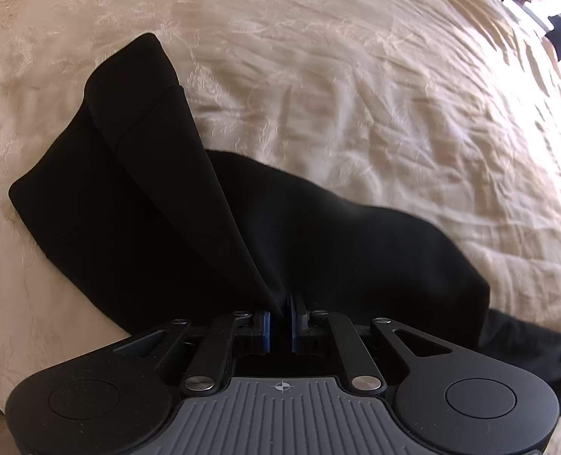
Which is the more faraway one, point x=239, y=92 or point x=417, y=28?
Point x=417, y=28 is the farther one.
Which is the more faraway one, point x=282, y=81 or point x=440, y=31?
Point x=440, y=31 is the farther one.
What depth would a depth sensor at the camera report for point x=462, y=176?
It's roughly 31.5 cm from the lens.
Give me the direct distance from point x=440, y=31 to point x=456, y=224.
I'd say 52.7 cm.
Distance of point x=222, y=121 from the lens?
Approximately 27.4 cm.
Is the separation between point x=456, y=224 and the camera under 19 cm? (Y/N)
N
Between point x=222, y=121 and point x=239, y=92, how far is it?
Somewhere around 4.6 cm.
